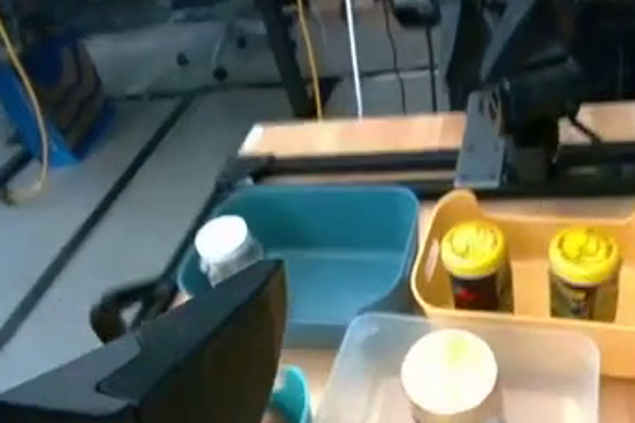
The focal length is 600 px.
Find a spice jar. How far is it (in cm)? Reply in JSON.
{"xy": [450, 364], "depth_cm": 37.2}
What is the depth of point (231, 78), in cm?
305.1
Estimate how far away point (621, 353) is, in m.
0.44
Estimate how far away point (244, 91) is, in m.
2.91
